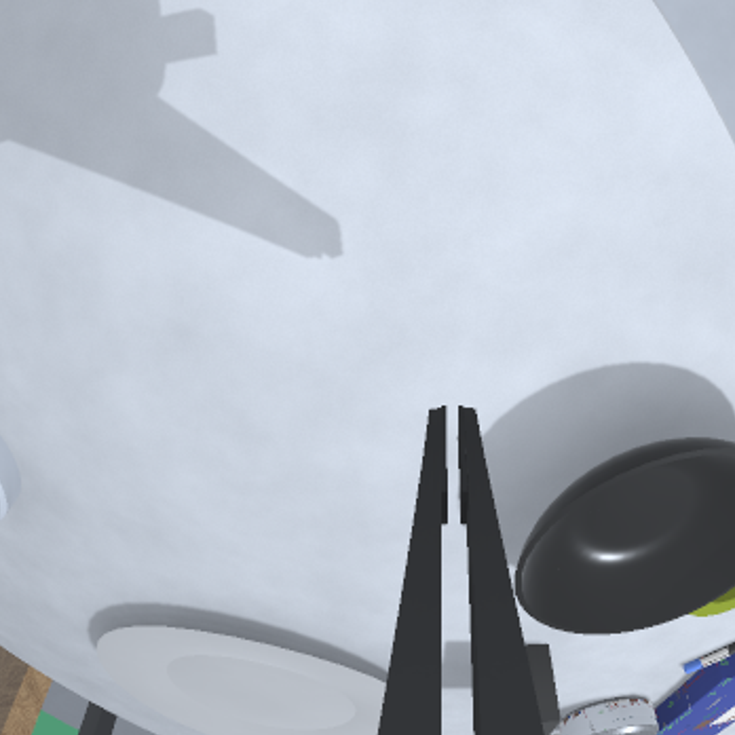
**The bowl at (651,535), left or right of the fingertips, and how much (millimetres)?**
right 101 mm

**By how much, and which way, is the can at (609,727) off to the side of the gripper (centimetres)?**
right 13 cm

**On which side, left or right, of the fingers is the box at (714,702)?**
right

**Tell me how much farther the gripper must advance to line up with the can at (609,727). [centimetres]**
roughly 2 cm

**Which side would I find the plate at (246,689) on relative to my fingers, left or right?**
left

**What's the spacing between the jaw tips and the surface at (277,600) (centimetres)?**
roughly 21 cm

